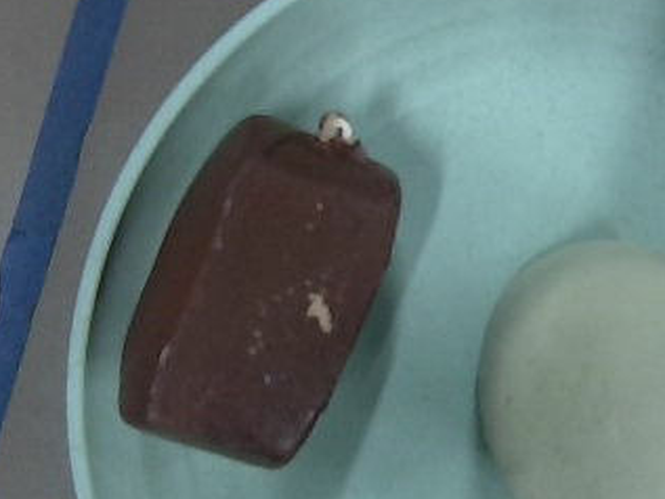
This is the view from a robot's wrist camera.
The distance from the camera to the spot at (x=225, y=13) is 213 mm.
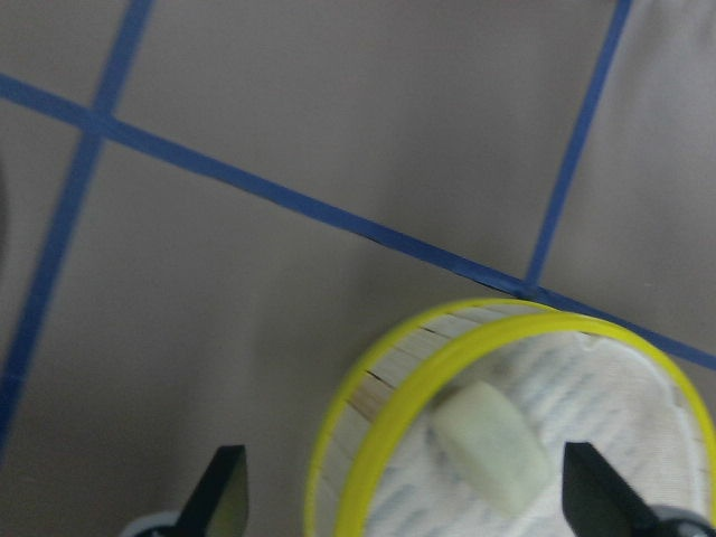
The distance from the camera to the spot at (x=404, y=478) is 246 mm.
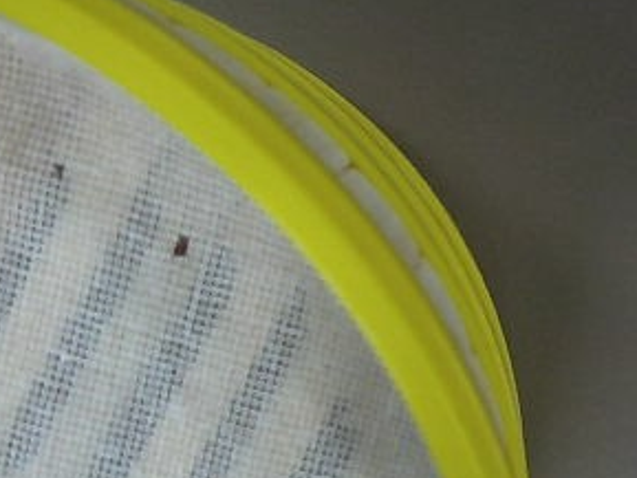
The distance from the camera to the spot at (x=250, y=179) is 119 mm.
